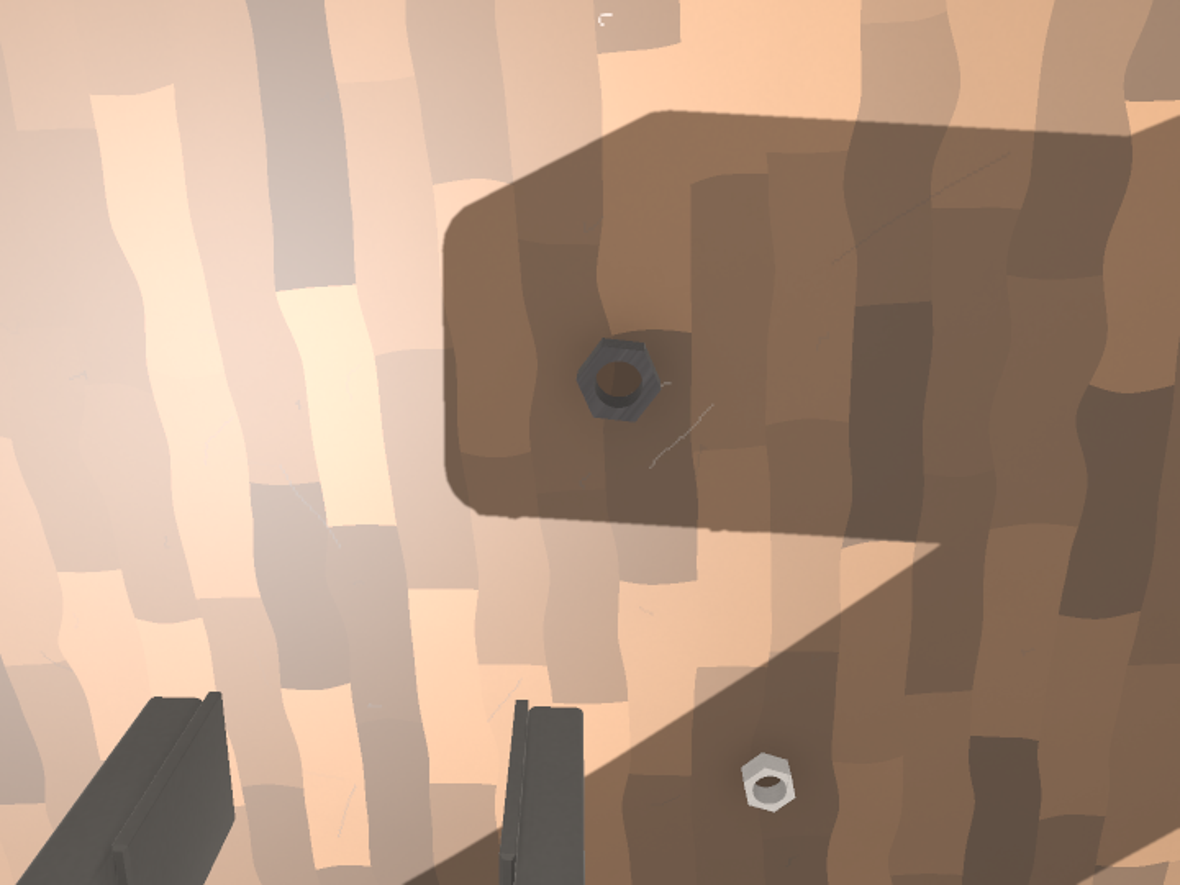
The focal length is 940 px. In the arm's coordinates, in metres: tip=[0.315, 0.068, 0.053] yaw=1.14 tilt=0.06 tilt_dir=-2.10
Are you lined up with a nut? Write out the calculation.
Nut: pixel (618, 403)
Spot straight below the gripper: (462, 538)
Gap right in the image: about 0.029 m
Gap up in the image: about 0.030 m
Image right, in the arm's axes = (cos(yaw), sin(yaw)) = (cos(1.14), sin(1.14)) = (0.418, 0.909)
Image up, in the arm's axes = (-sin(yaw), cos(yaw)) = (-0.909, 0.418)
Move = gap right * image right + gap up * image up = 0.029 * (0.418, 0.909) + 0.030 * (-0.909, 0.418) = (-0.015, 0.039) m
Target = tip + move = (0.315, 0.068) + (-0.015, 0.039) = (0.300, 0.107) m
Distance to move = sqrt((-0.015)^2 + 0.039^2) = 0.042 m
Lined up (within 0.02 m)? 0.042 >= 0.02, so no
